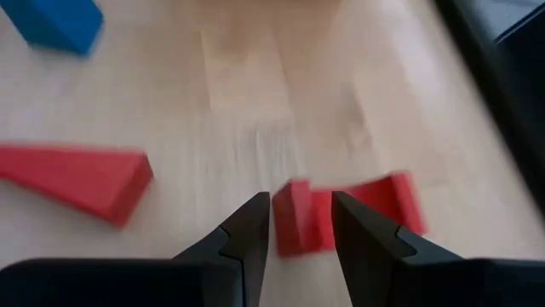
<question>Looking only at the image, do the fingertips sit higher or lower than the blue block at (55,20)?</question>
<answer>Lower</answer>
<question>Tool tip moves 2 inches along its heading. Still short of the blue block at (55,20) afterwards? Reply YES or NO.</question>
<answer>NO</answer>
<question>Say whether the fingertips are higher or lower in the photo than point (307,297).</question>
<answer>Higher</answer>
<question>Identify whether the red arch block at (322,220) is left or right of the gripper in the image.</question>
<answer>Right</answer>
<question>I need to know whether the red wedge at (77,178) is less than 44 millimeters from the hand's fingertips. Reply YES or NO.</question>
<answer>NO</answer>
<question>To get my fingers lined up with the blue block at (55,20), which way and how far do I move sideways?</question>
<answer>10.8 centimeters left</answer>
